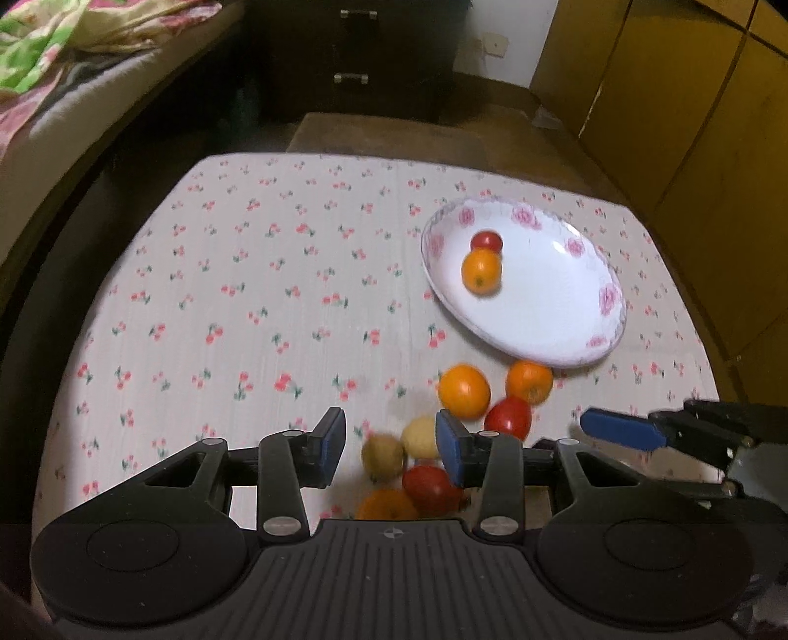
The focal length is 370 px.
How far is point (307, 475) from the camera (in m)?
0.104
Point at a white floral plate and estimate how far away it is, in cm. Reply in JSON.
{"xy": [559, 307], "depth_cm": 29.9}
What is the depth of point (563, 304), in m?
0.303
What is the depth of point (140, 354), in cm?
22.0
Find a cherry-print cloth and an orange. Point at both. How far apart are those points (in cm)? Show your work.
Cherry-print cloth: pixel (272, 296), depth ≈ 26.9 cm
Orange: pixel (463, 390), depth ≈ 22.0 cm
Gap across the image ≈ 14.8 cm
Depth gap = 26.9 - 22.0 = 4.9 cm
Distance = √(gap across the image² + depth gap²) = √(14.8² + 4.9²) = 15.6 cm
